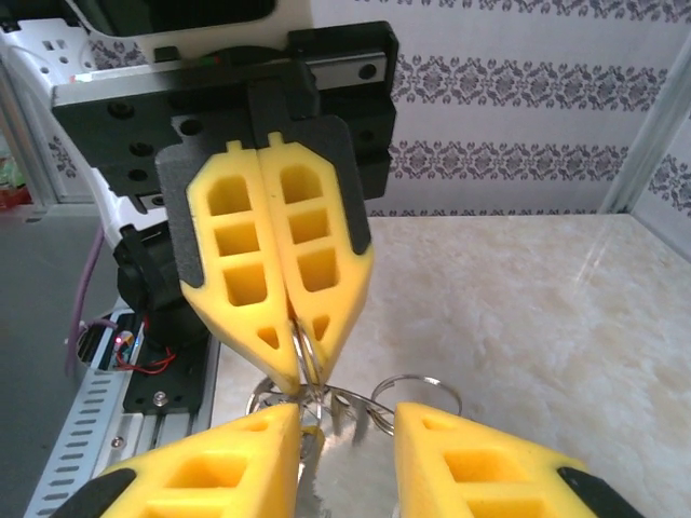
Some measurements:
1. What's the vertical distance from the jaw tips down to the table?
283 millimetres
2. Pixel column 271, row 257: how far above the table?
300 millimetres
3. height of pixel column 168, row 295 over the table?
102 millimetres
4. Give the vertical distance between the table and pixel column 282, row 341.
285 millimetres
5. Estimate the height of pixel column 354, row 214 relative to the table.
308 millimetres
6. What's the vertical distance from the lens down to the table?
368 millimetres
